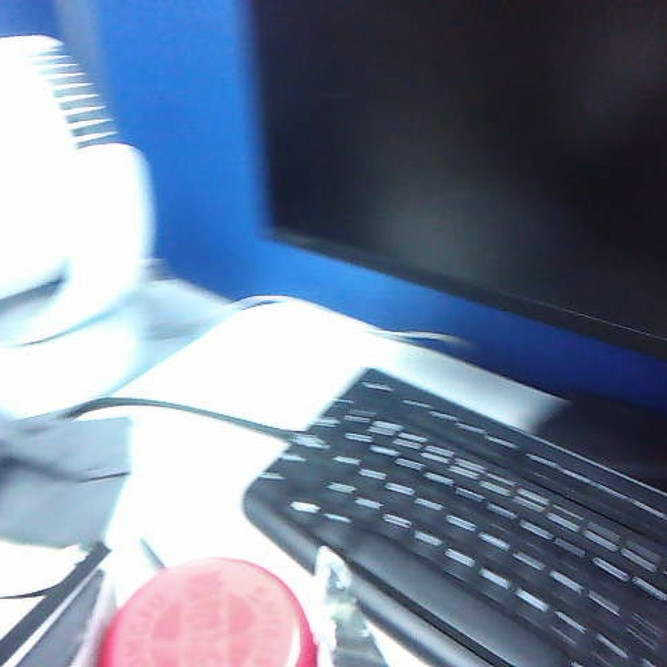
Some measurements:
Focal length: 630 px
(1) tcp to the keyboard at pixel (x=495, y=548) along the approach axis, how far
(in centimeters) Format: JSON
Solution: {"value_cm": 16.8}
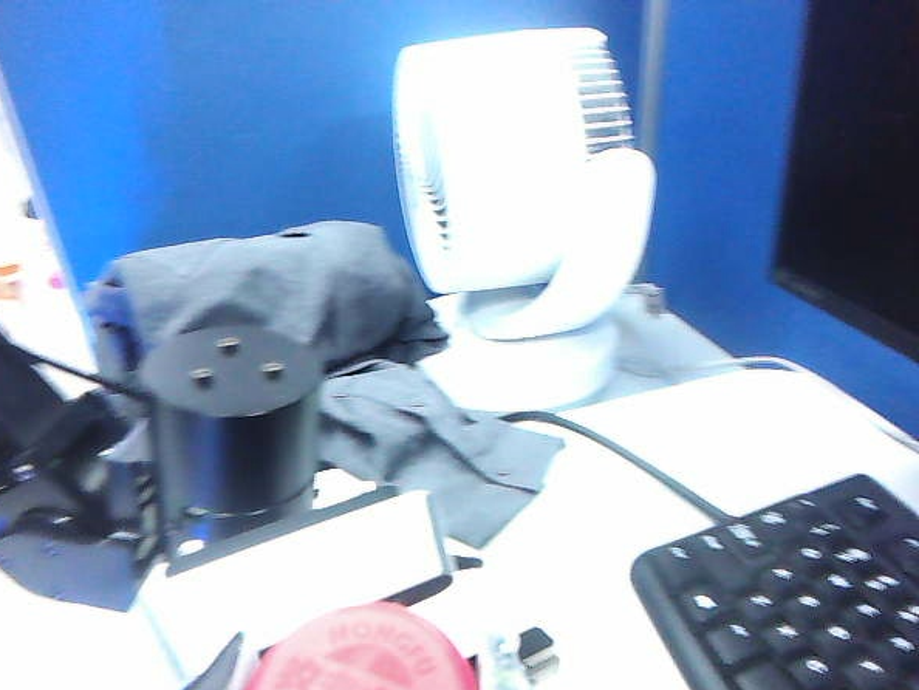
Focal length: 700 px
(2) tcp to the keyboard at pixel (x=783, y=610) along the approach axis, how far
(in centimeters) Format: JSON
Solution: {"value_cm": 16.9}
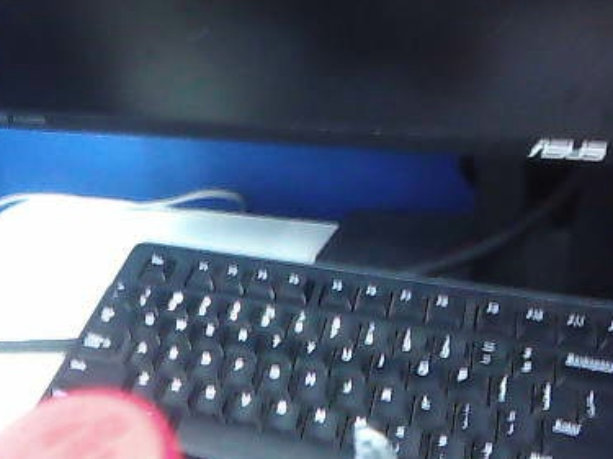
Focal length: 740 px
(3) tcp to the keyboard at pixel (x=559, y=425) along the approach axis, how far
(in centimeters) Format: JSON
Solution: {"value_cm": 16.8}
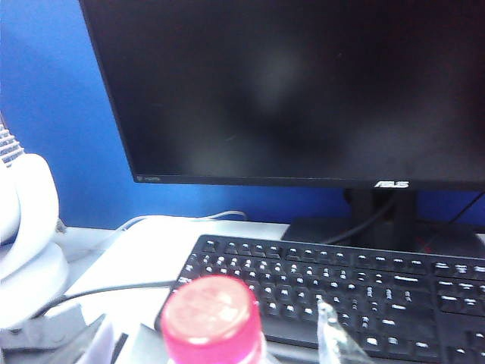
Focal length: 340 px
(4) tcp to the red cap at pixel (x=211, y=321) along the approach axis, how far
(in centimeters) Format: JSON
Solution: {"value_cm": 1.9}
